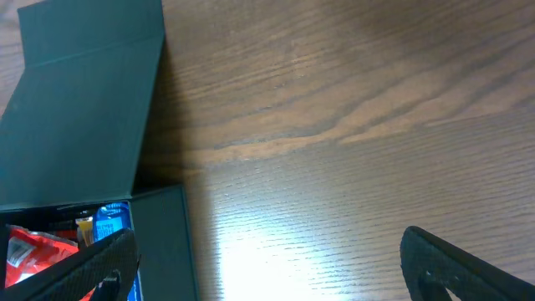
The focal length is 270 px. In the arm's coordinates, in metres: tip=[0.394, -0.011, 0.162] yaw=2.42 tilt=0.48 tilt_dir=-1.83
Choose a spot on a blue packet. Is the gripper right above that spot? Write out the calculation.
Blue packet: at (112, 216)
Where the gripper would land: (306, 185)
Error right in the picture: about -0.152 m
Error up in the picture: about -0.021 m
Picture right, in the arm's axes = (cos(yaw), sin(yaw)) = (cos(2.42), sin(2.42)) = (-0.751, 0.661)
Picture up, in the arm's axes = (-sin(yaw), cos(yaw)) = (-0.661, -0.751)
Move = error right * picture right + error up * picture up = -0.152 * (-0.751, 0.661) + (-0.021) * (-0.661, -0.751) = (0.128, -0.085) m
New position = tip + move = (0.394, -0.011) + (0.128, -0.085) = (0.522, -0.096) m
Distance to move = sqrt(0.128^2 + (-0.085)^2) = 0.154 m
Lined up (within 0.02 m)? 0.154 >= 0.02, so no
